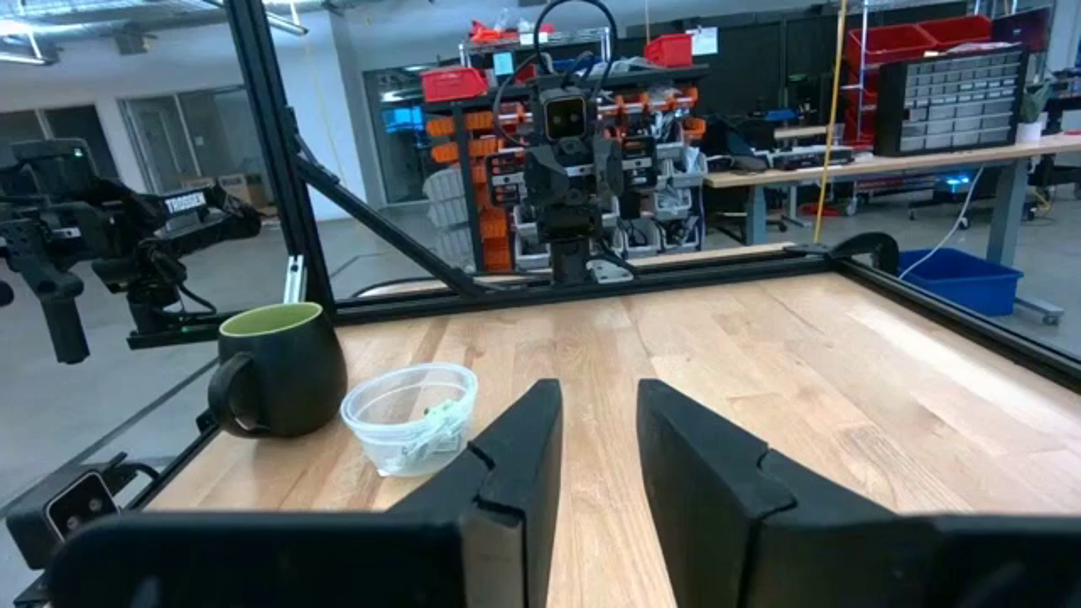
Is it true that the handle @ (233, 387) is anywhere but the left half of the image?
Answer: no
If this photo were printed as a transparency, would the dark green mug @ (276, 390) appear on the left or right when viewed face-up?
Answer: left
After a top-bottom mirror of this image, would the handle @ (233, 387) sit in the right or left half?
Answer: left
